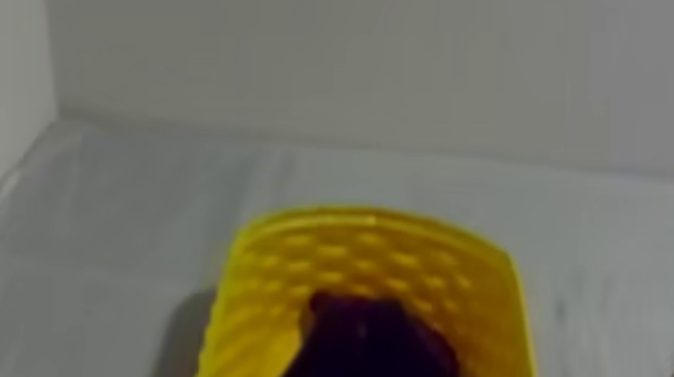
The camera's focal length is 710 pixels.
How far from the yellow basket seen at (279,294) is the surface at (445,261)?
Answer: 11.5 cm
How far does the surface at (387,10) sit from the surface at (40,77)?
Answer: 35.8 cm
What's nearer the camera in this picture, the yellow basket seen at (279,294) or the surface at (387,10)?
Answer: the yellow basket seen at (279,294)
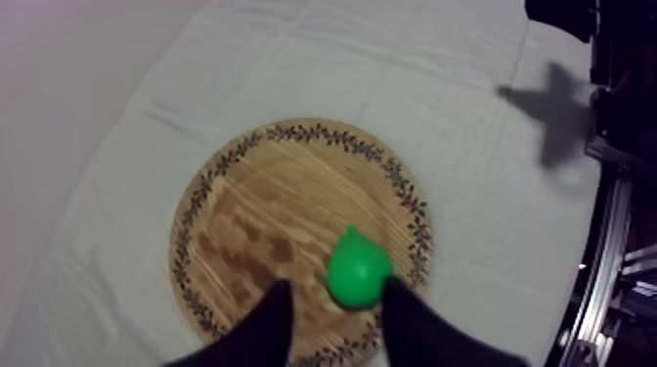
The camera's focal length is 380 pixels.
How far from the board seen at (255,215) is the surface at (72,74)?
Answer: 34.5 cm
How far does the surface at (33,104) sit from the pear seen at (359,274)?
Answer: 48.7 cm
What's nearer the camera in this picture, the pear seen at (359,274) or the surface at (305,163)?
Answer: the pear seen at (359,274)
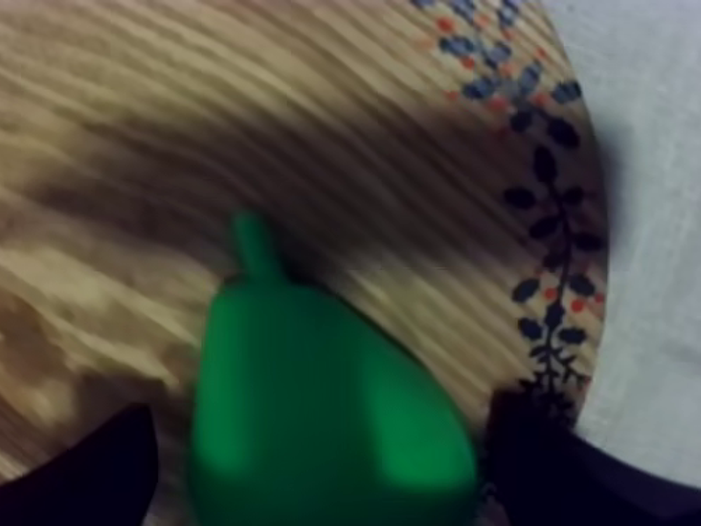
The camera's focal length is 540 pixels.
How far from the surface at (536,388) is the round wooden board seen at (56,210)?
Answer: 14.6 cm
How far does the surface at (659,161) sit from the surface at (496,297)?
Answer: 6.4 cm
